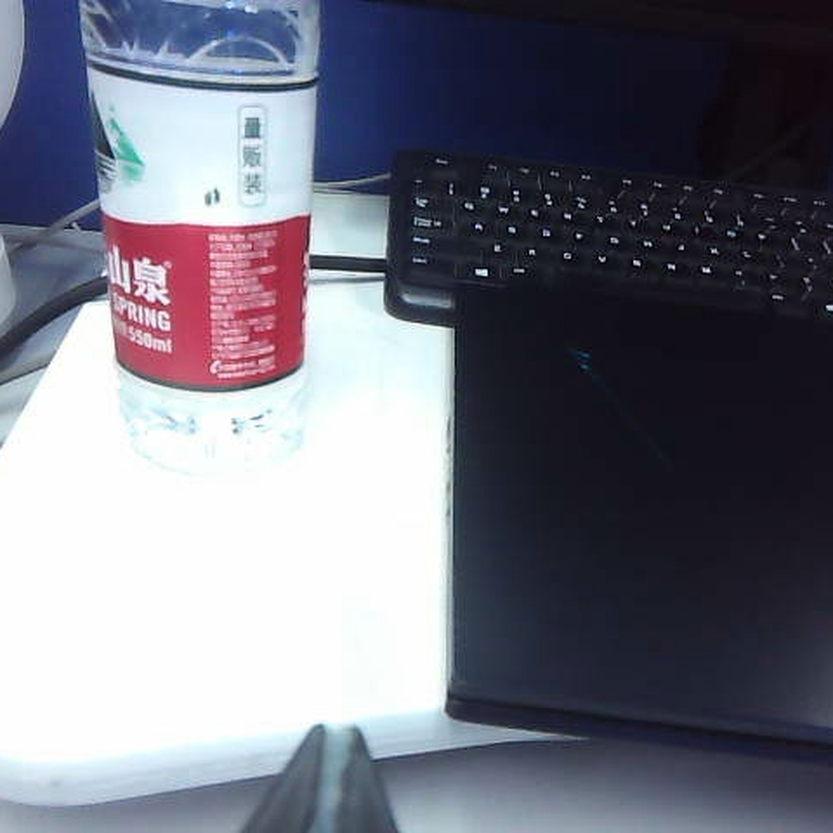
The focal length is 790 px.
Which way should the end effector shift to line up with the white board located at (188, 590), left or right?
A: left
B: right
A
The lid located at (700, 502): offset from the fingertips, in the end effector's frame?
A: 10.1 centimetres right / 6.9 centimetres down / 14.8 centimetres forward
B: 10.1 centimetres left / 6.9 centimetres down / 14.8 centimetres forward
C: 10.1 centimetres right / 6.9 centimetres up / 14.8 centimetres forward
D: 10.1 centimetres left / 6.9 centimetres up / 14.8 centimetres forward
A
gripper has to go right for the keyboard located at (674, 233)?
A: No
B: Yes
B
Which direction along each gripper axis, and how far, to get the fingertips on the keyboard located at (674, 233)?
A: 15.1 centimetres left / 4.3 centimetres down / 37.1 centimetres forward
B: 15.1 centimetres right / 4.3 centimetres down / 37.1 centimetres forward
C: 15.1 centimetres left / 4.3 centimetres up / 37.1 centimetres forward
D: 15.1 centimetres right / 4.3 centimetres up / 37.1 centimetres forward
B
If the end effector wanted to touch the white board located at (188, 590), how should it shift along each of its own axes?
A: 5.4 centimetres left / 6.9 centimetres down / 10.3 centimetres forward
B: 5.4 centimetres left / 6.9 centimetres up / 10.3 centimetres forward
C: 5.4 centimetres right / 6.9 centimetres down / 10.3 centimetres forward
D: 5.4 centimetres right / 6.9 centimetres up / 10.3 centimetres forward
A
